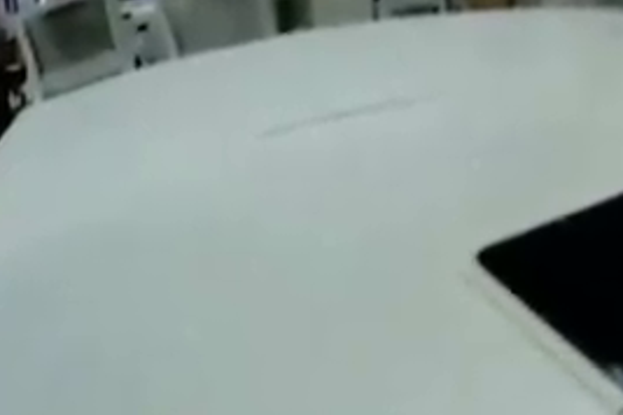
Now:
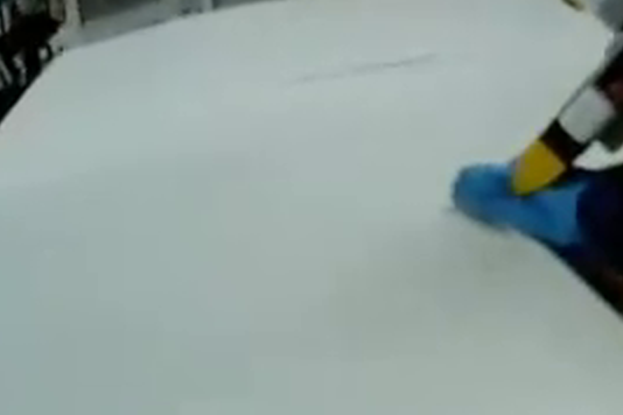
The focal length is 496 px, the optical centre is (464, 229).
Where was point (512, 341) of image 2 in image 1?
[495, 412]
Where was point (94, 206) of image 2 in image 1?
[61, 279]
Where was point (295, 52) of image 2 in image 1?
[258, 102]
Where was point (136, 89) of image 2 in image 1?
[100, 148]
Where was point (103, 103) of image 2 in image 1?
[68, 164]
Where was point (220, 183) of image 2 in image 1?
[186, 251]
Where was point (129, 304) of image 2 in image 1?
[101, 388]
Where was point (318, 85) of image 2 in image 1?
[282, 137]
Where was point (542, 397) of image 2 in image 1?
out of view
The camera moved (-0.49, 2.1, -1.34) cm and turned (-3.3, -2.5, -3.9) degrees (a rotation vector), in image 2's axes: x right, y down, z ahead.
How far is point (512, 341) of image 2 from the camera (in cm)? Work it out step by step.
Same point in image 1: (495, 412)
Lens distortion: too large to triangulate
Estimated depth ≈ 25.6 cm
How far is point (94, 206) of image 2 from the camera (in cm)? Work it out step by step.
Same point in image 1: (61, 279)
Lens distortion: too large to triangulate
Estimated depth ≈ 33.4 cm
